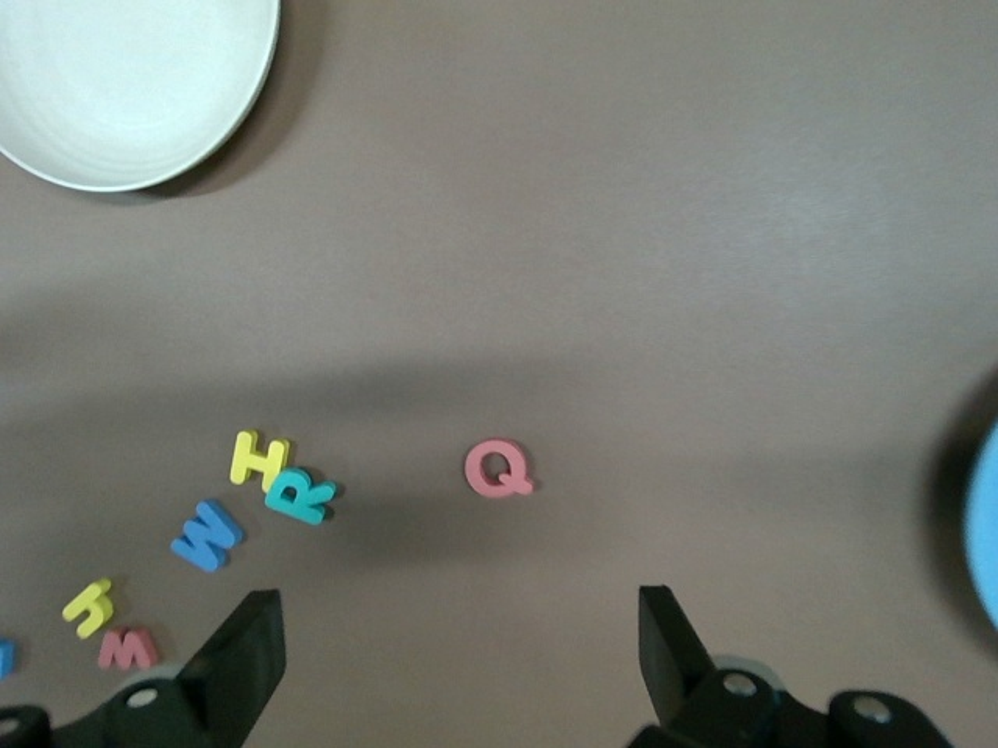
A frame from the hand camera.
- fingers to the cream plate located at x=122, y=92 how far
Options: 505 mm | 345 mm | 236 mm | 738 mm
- 345 mm
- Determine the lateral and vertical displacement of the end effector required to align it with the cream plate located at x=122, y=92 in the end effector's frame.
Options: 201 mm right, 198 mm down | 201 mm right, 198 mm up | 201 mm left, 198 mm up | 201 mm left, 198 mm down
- 201 mm left, 198 mm up
